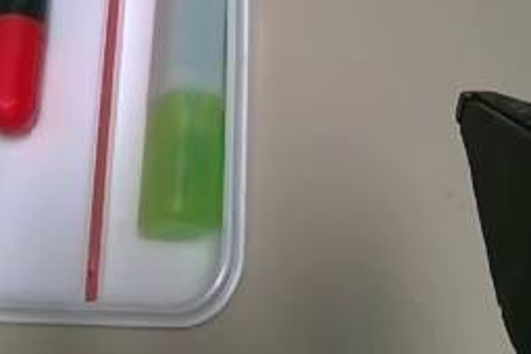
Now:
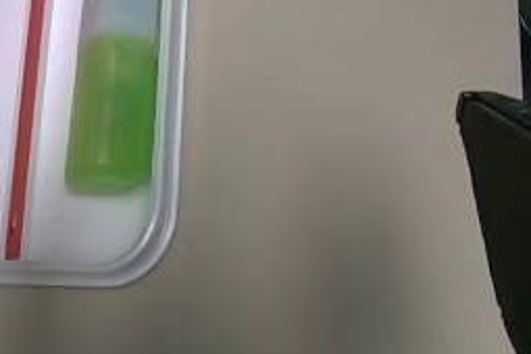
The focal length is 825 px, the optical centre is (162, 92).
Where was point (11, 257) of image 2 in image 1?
[90, 298]
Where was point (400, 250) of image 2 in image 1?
[459, 291]
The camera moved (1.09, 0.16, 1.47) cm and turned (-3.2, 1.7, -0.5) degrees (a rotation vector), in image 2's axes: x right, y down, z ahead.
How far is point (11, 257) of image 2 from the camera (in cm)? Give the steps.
Match in image 1: (90, 298)
Lens distortion: small
Corrected for the turn = (90, 298) rotated by (3.2, -1.7, 0.5) degrees = (65, 249)
Shift in x = 65 − 11 = 54 px
Pixels from centre = 65 − 162 = -97 px
Depth = (focal length × move right − pixels from centre × move ahead) / shift = (825 × 1.09 − (-97) × 1.47) / 54 = (899.25 − (-142.59)) / 54 = 1041.84 / 54 = 19.3 cm
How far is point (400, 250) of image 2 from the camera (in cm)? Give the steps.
Match in image 1: (459, 291)
Lens distortion: small
Corrected for the turn = (459, 291) rotated by (3.2, -1.7, 0.5) degrees = (427, 244)
Shift in x = 427 − 400 = 27 px
Pixels from centre = 427 − 162 = 265 px
Depth = (focal length × move right − pixels from centre × move ahead) / shift = (825 × 1.09 − 265 × 1.47) / 27 = (899.25 − 389.55) / 27 = 509.7 / 27 = 18.9 cm
